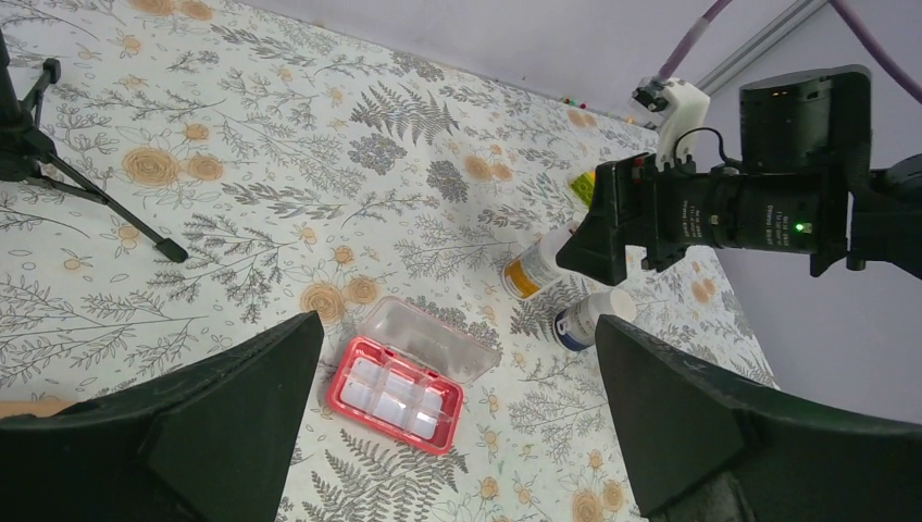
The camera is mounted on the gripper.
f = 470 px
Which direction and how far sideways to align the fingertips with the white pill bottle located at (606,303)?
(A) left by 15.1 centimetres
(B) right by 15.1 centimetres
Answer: B
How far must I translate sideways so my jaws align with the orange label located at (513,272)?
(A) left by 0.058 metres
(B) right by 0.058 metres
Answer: B
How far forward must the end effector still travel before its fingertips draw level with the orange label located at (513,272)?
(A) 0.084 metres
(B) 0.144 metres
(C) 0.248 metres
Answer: C
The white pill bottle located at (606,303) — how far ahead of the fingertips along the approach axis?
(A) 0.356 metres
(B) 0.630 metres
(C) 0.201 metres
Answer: C
